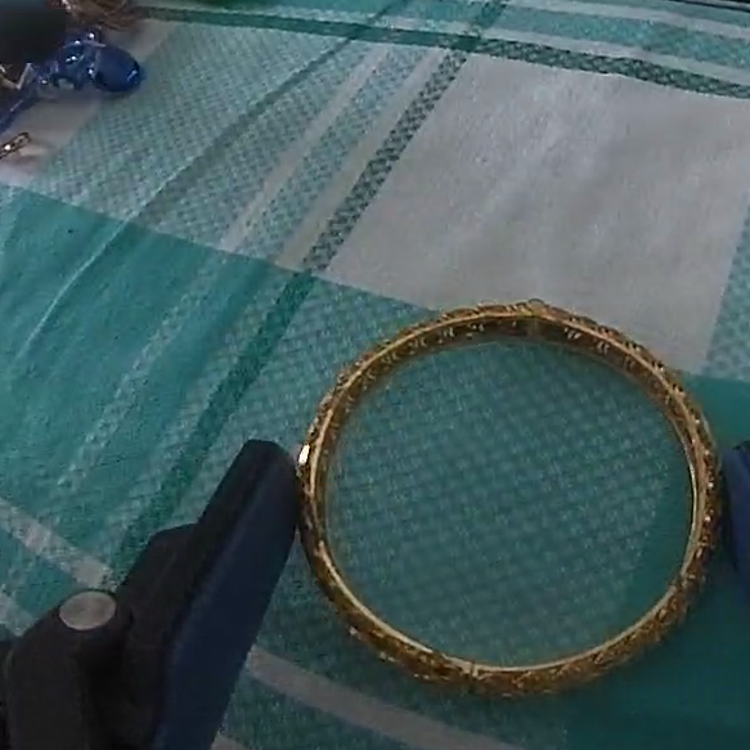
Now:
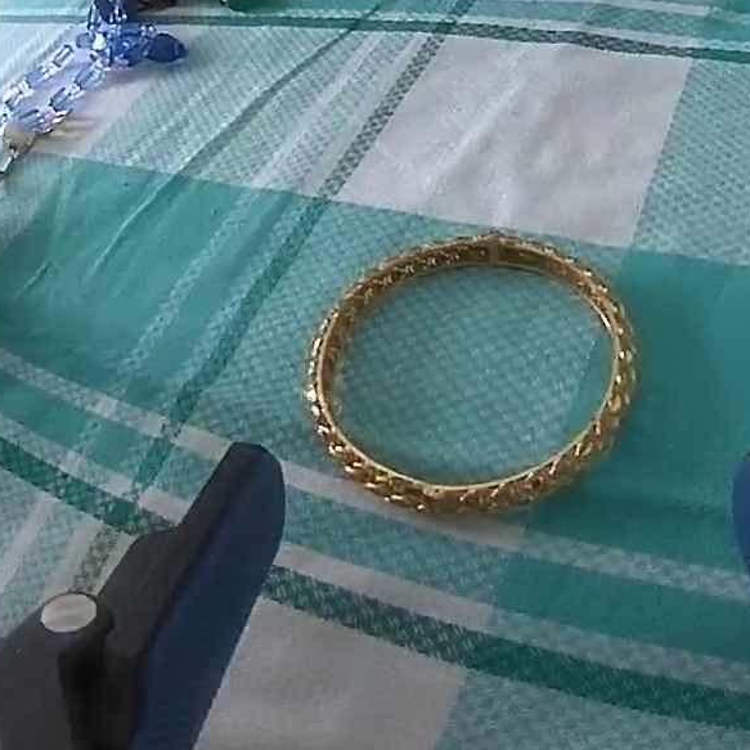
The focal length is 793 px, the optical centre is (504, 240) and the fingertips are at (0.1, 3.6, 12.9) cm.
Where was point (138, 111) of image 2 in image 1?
[92, 132]
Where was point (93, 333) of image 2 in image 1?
[23, 434]
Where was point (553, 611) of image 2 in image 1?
out of view
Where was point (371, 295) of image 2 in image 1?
[375, 379]
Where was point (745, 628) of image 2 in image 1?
out of view
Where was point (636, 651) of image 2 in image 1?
out of view
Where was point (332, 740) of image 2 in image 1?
out of view
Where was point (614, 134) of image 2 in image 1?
[681, 206]
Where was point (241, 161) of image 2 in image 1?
[208, 211]
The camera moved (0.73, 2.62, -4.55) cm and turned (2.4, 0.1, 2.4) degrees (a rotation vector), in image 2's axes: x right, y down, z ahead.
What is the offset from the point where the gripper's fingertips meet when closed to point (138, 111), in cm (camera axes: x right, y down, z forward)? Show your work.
In image 1: (92, 132)
Lens distortion: large, but it mostly cancels out here
With the camera's turn undone = (92, 132) rotated by (-2.4, -0.1, -2.4) degrees = (89, 183)
Parallax in y = 183 - 111 = 72 px
Pixels from centre = 183 - 240 = -57 px
Depth = (focal length * move down - pixels from centre * move ahead) / parallax = (793 * 2.62 - (-57) * (-4.55)) / 72 = (2077.66 - 259.35) / 72 = 1818.31 / 72 = 25.3 cm
Right of the camera: about -12.8 cm
Down from the camera: about -4.5 cm
From the fingertips = (right, down, depth) - fingertips = (-12.8, -4.5, 25.3) - (0.1, 3.6, 12.9) = (-12.9, -8.1, 12.4) cm
Between the fingers? no
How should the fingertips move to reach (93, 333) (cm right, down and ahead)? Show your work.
In image 1: (23, 434)
Lens distortion: too large to triangulate
Depth by eye: about 18.3 cm
Right of the camera: about -10.6 cm
Down from the camera: about 2.4 cm
From the fingertips = (right, down, depth) - fingertips = (-10.6, 2.4, 18.3) - (0.1, 3.6, 12.9) = (-10.7, -1.2, 5.4) cm
Between the fingers? no
